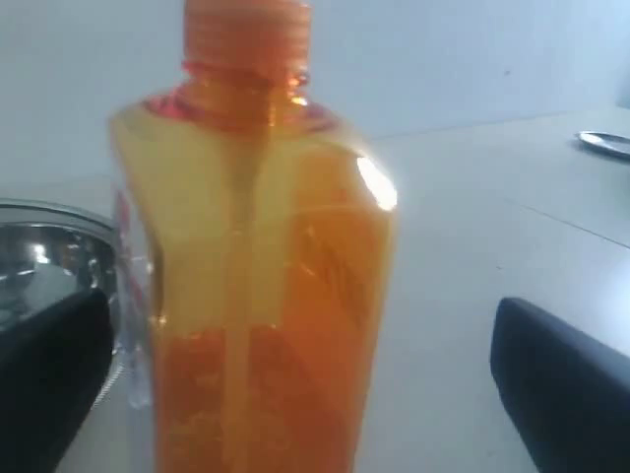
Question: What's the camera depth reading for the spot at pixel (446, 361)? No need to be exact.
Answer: approximately 35 centimetres

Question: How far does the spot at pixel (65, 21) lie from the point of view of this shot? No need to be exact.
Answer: approximately 49 centimetres

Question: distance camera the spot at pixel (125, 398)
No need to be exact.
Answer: approximately 29 centimetres

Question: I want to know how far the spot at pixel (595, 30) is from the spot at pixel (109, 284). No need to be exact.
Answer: approximately 140 centimetres

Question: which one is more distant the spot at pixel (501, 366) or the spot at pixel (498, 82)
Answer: the spot at pixel (498, 82)

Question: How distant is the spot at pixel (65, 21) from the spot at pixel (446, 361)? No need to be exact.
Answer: approximately 48 centimetres

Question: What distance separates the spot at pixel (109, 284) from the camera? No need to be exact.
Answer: approximately 29 centimetres

